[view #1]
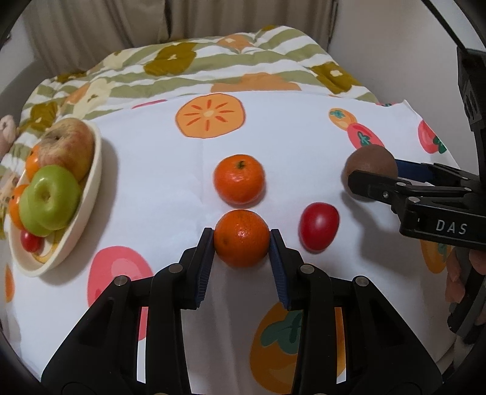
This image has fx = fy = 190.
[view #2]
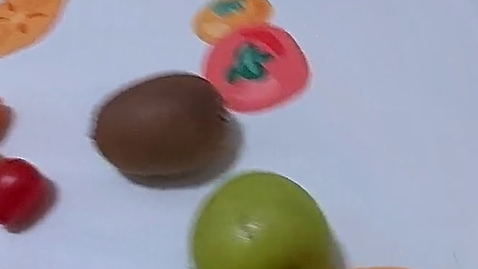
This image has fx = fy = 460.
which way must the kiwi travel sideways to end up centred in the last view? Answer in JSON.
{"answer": "right"}
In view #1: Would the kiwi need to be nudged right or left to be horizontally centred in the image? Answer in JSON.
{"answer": "left"}
